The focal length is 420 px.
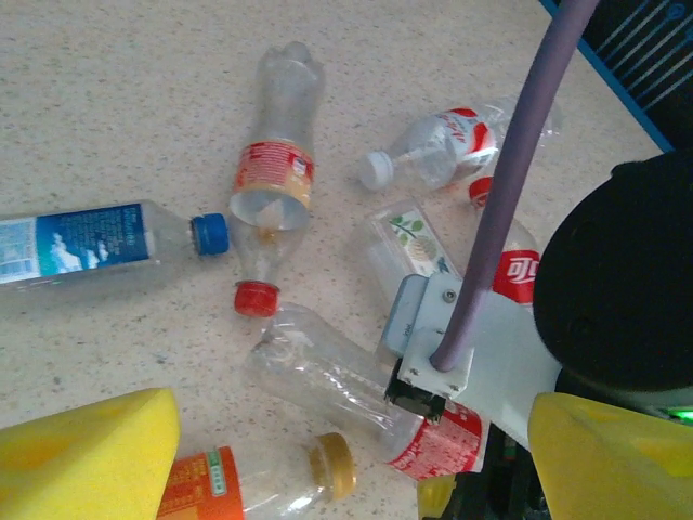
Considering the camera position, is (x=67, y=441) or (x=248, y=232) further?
(x=248, y=232)

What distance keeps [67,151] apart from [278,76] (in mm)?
183

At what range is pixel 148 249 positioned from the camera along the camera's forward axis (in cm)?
27.3

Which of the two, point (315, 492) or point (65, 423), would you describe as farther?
point (315, 492)

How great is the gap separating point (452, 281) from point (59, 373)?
266 millimetres

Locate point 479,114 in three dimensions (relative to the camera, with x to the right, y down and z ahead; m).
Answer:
(0.124, -0.136, 0.393)

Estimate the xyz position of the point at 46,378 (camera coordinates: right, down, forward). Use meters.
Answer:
(-0.198, 0.079, 0.275)

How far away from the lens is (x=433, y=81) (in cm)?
48.7

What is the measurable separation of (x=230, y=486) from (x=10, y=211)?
0.845ft

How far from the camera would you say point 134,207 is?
279 mm

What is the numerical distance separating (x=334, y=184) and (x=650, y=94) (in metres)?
0.50

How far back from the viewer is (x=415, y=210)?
0.34 m

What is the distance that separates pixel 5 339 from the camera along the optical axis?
278 mm

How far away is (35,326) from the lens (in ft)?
0.94

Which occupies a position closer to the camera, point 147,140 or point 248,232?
point 248,232

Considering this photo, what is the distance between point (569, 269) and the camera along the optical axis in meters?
0.11

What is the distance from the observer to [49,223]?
0.856ft

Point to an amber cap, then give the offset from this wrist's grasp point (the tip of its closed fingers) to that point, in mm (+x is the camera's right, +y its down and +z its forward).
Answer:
(334, 466), offset (-9, 95, 170)
